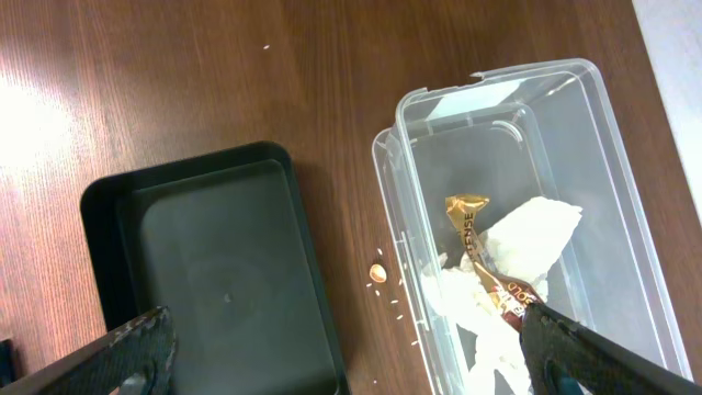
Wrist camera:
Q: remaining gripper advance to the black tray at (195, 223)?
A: 9.2 inches
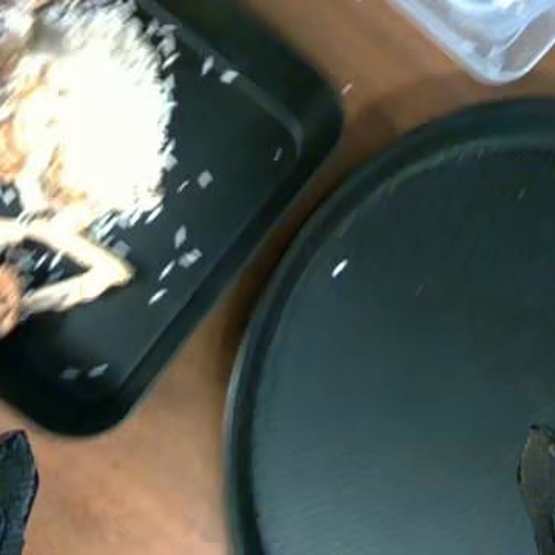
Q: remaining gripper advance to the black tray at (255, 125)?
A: 7.4 inches
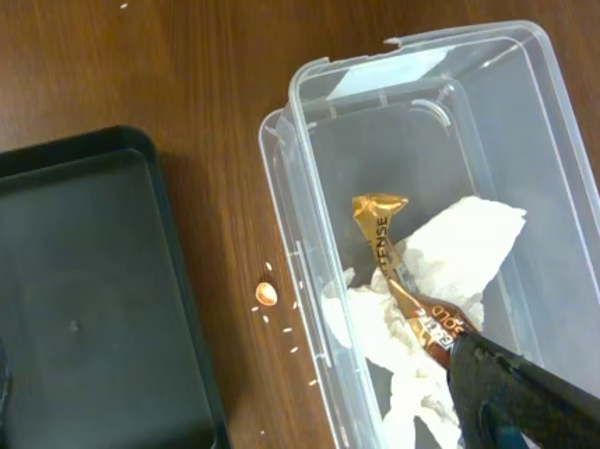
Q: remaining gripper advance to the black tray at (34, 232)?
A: 9.2 inches
